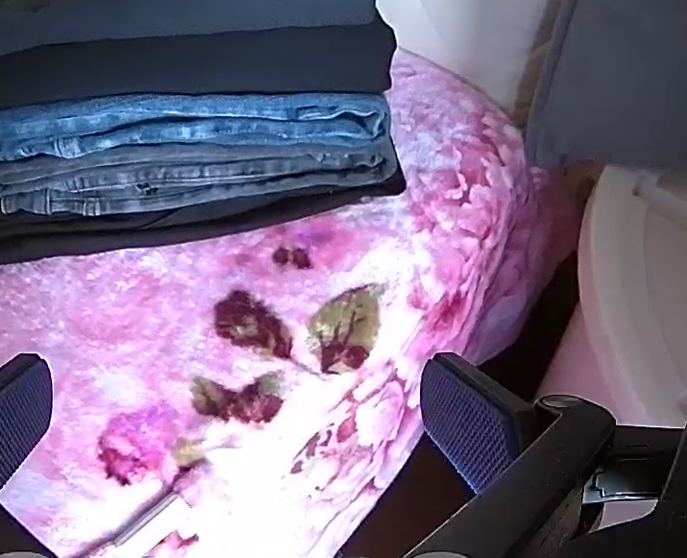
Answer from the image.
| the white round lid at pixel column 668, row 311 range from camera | 20.2 inches |
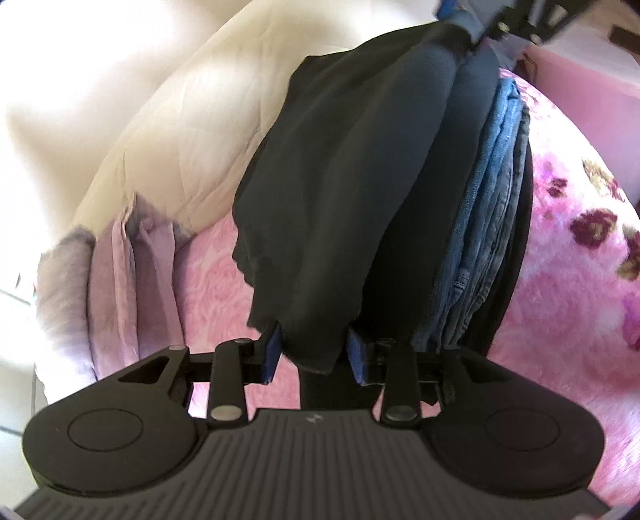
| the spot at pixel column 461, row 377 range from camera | 2.8 inches |
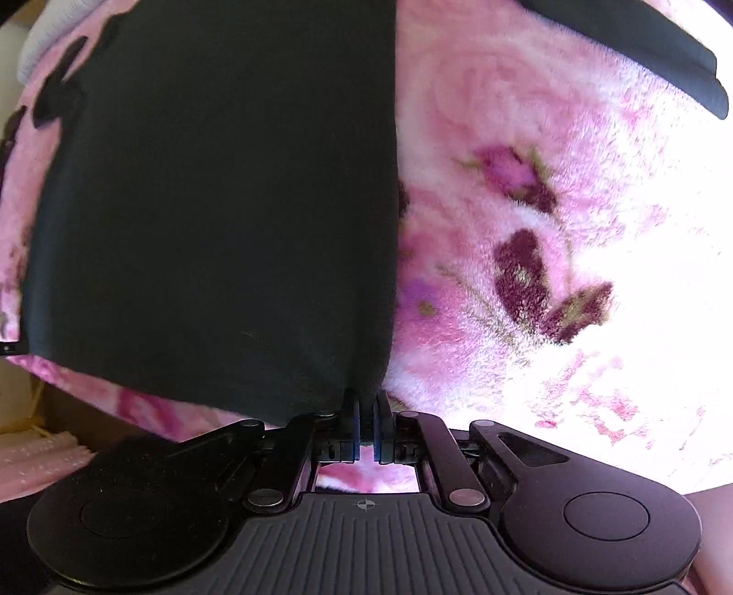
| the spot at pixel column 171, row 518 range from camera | 1.8 inches |
